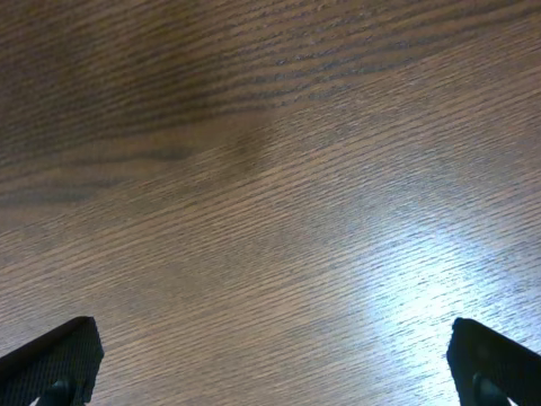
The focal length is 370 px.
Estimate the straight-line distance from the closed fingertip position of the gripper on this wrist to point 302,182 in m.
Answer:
0.09

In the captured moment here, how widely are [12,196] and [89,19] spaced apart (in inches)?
3.46

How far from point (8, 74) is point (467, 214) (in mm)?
220

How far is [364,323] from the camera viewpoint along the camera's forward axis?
0.612ft

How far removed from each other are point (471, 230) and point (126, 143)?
169 millimetres

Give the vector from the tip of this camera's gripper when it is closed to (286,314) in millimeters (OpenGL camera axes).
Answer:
(8, -21, -89)

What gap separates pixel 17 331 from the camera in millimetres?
182

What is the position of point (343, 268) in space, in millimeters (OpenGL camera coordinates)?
(36, -32, -180)

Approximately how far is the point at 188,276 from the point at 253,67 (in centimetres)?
10.3

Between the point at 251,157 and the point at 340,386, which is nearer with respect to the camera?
the point at 251,157

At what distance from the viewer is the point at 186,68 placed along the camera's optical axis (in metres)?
0.16

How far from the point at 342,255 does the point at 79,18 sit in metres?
0.16

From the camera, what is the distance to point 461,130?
0.17 meters

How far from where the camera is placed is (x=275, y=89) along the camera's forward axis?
163 mm

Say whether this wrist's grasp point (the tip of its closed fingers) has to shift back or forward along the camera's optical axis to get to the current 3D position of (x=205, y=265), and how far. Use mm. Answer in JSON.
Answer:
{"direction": "forward", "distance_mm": 83}

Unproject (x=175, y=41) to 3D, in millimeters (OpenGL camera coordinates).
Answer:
(-41, 70, -158)

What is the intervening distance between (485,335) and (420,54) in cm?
12.7

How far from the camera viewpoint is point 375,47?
0.526 feet

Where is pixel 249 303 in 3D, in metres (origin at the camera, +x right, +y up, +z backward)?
(-0.010, -0.050, -0.183)

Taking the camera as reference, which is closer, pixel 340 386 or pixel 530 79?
pixel 530 79

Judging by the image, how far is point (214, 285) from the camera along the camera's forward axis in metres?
0.18

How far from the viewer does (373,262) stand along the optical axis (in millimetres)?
180

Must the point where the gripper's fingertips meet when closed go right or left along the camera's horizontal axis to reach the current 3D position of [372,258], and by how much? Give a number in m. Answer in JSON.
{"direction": "right", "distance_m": 0.050}

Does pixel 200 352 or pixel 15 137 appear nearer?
pixel 15 137

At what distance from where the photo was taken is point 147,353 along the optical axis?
0.612ft
